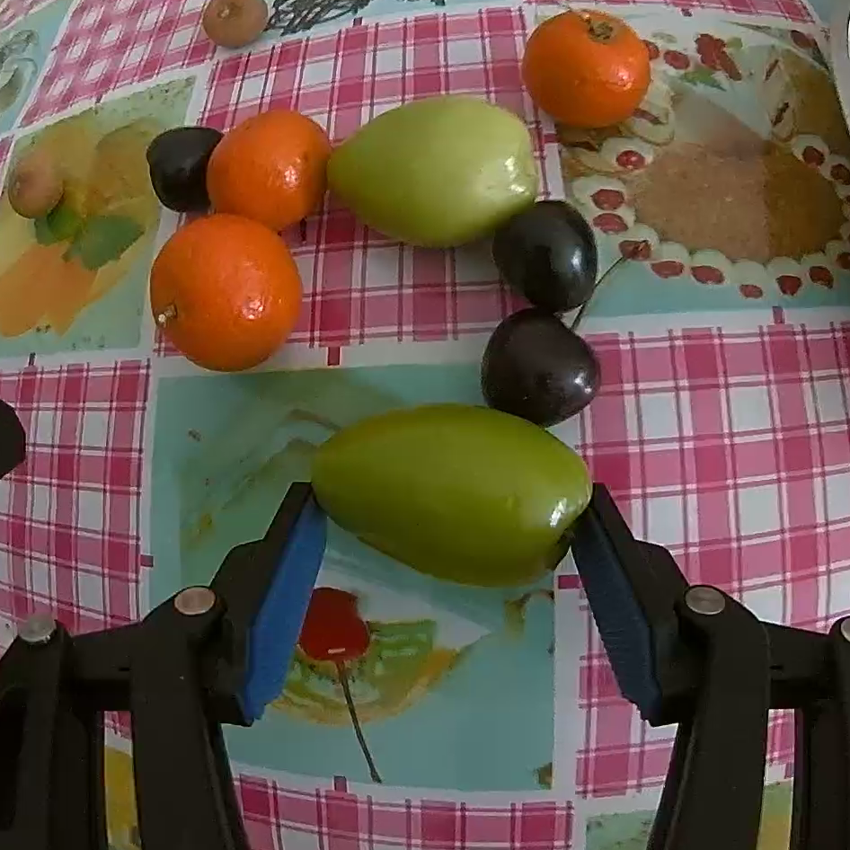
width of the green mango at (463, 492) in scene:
1.4 in.
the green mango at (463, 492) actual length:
1.9 in.
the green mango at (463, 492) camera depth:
3.8 in.
